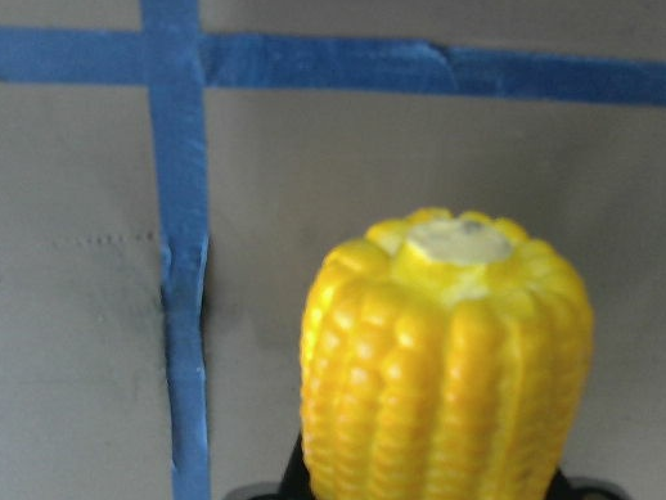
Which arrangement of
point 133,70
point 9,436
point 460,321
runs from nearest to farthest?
point 460,321 → point 133,70 → point 9,436

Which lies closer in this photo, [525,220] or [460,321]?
[460,321]

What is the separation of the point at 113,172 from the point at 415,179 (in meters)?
0.06

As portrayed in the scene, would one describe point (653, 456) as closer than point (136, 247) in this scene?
No

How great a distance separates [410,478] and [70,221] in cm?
8.6

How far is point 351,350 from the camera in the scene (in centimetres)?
8.5

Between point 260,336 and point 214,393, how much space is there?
0.071 ft

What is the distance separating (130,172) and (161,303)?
0.108ft

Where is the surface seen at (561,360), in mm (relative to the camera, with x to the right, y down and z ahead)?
(34, 16, 87)

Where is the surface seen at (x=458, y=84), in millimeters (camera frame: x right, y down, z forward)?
(26, -34, 121)

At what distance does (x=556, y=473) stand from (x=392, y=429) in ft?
0.18

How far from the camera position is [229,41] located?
0.11m

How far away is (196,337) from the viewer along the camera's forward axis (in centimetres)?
14.6

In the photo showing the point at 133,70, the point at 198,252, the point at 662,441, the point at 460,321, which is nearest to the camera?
the point at 460,321

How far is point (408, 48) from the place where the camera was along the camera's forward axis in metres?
0.12

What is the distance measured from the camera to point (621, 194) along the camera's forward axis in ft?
0.46

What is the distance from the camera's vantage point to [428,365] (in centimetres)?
8.3

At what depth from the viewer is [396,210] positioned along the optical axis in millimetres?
135

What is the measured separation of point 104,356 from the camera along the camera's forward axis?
14.6 cm

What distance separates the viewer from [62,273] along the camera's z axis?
13.3 centimetres

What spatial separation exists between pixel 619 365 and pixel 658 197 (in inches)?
2.17

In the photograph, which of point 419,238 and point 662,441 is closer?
point 419,238

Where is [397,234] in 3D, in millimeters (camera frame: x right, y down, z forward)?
(10, -2, 95)
